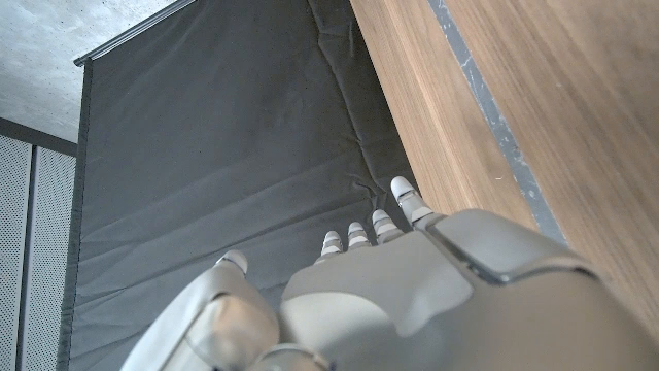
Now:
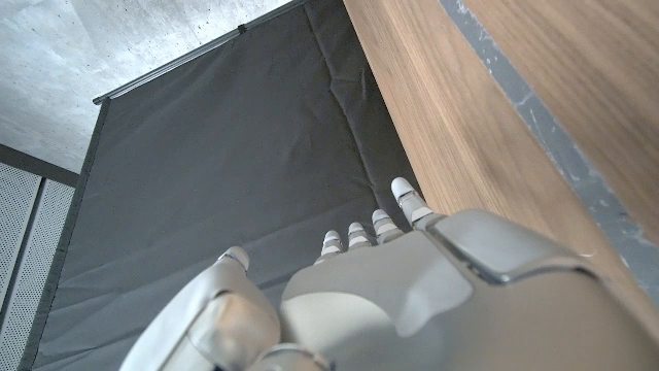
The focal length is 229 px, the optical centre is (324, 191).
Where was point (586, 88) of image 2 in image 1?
[499, 55]
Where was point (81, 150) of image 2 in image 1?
[67, 116]
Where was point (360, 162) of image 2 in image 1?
[348, 118]
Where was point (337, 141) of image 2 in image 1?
[326, 99]
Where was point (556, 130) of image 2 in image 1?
[484, 87]
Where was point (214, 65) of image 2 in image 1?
[198, 20]
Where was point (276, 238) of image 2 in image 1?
[274, 191]
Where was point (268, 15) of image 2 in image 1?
out of view
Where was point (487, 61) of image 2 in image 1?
[444, 27]
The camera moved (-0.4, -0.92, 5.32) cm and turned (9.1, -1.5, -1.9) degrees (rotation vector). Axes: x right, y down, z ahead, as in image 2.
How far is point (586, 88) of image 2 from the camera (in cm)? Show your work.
Match in image 1: (499, 55)
Lens distortion: small, but non-square pixels can throw off triangulation
Estimated depth: about 11.9 cm
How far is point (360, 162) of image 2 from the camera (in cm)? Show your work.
Match in image 1: (348, 118)
Lens distortion: small
With the camera's turn undone = (348, 118) rotated by (-9.1, 1.5, 1.9) degrees = (355, 157)
Parallax in x = 355 - 360 = -5 px, too small to triangulate
Estimated depth: about 47.0 cm
